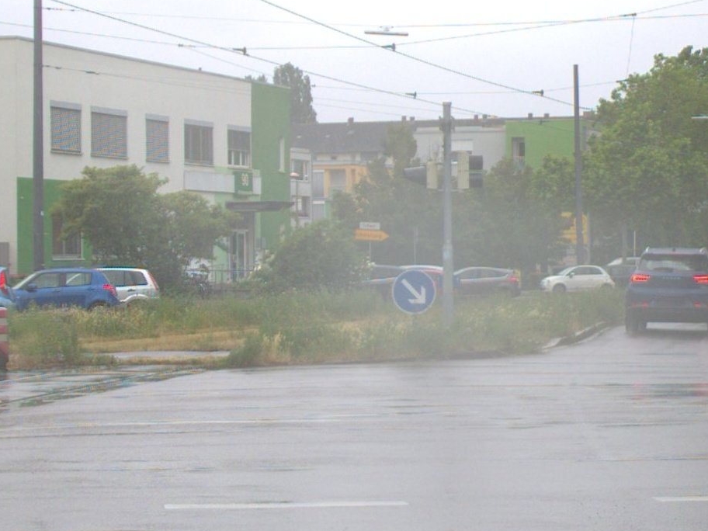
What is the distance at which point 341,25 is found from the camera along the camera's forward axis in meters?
36.0

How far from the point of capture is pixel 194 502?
1578 centimetres

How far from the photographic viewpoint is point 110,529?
14.3 meters

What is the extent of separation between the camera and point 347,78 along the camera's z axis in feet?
118

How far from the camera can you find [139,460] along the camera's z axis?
18584mm

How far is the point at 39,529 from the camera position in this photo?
1440cm

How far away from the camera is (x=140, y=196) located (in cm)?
7765

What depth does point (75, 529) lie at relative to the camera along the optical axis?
14.3 meters
